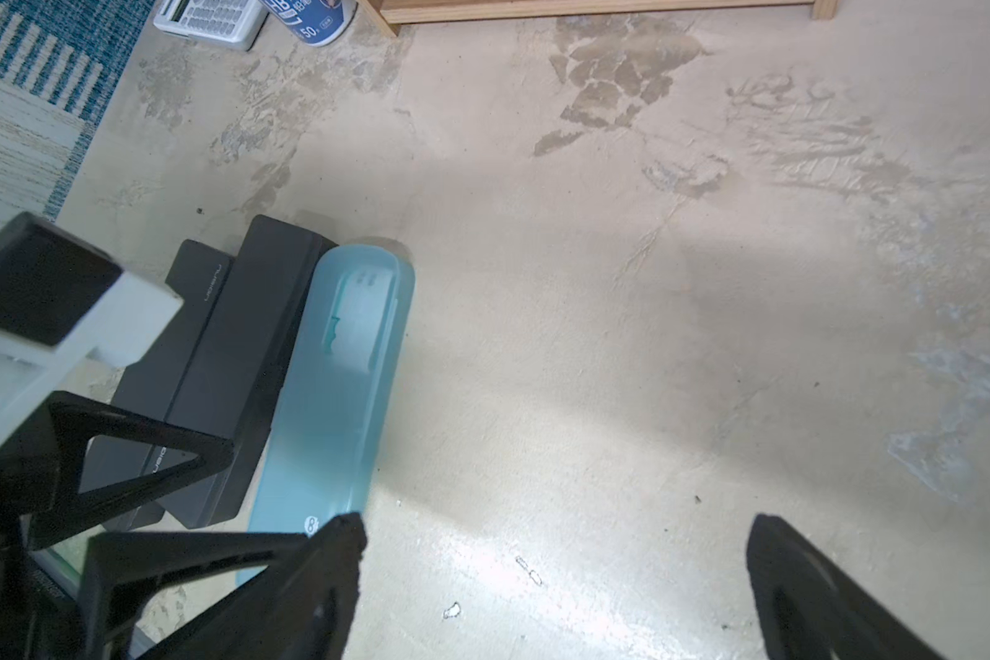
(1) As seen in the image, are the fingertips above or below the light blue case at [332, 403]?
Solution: Below.
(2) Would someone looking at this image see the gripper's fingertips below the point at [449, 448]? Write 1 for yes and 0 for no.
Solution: 1.
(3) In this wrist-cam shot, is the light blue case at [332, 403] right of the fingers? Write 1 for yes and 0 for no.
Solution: 0
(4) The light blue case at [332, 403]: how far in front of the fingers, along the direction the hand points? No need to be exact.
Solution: 6 in.
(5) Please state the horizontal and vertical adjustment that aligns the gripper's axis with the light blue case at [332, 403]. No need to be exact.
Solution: 6 in to the left / 3 in down.
